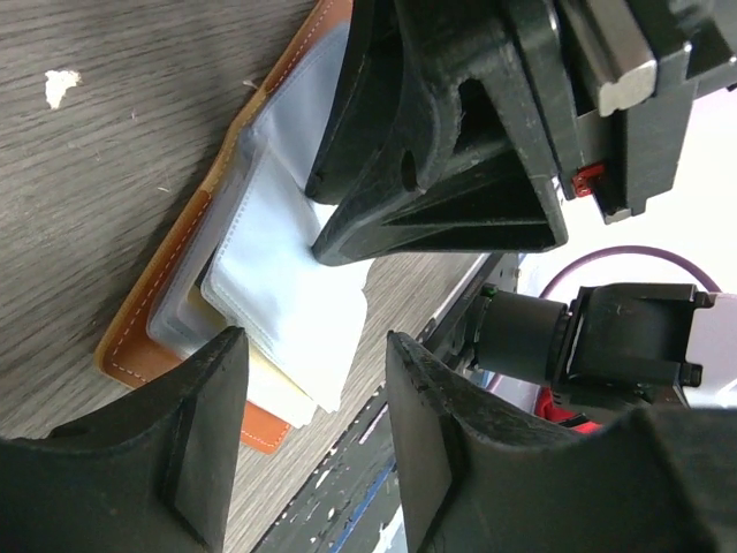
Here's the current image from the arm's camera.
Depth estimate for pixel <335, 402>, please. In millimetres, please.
~194 millimetres
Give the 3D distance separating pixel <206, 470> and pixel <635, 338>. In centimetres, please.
~28.9 centimetres
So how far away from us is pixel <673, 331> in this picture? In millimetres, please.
~301 millimetres
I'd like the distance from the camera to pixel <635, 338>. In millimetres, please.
~310 millimetres
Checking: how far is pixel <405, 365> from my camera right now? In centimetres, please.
~11.1 centimetres
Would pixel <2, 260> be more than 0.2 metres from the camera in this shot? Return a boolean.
false
